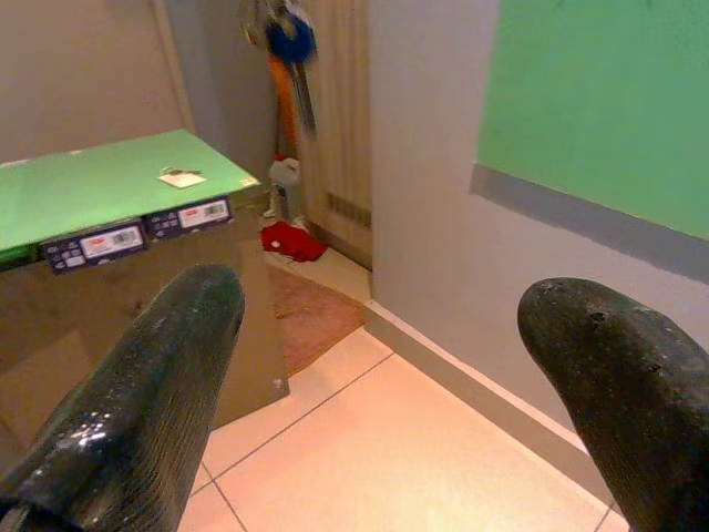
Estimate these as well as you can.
Tell me the distance from the camera to the spot at pixel (595, 402).
[A] 143 mm
[B] 77 mm
[B] 77 mm
Where along the depth axis is the spot at pixel (494, 175), counting from the camera?
[A] 749 mm
[B] 1177 mm
[A] 749 mm
How far does the camera sit from the spot at pixel (612, 30)?
[A] 528 mm
[B] 253 mm
[A] 528 mm
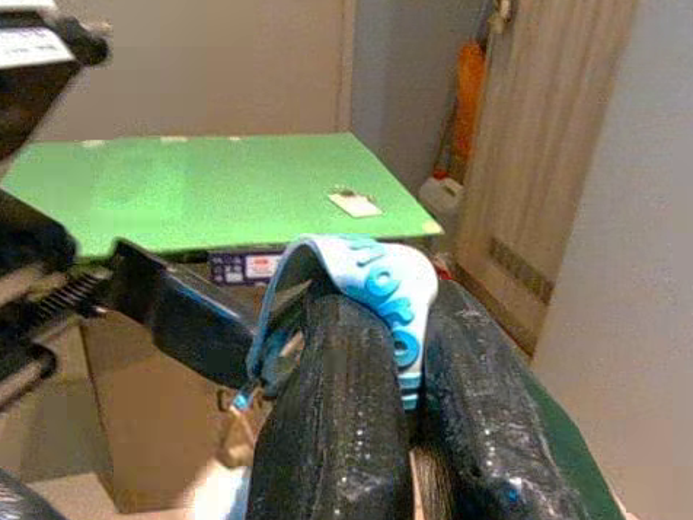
Tell me the distance from the camera to the spot at pixel (492, 396).
[A] 319 mm
[B] 697 mm
[C] 146 mm
[D] 67 mm
[D] 67 mm
Where along the depth axis is the spot at pixel (587, 10), counting from the camera?
[A] 4770 mm
[B] 1047 mm
[C] 2235 mm
[B] 1047 mm
How far does the camera sit from the spot at pixel (2, 217)?
[A] 155 mm
[B] 86 mm
[A] 155 mm
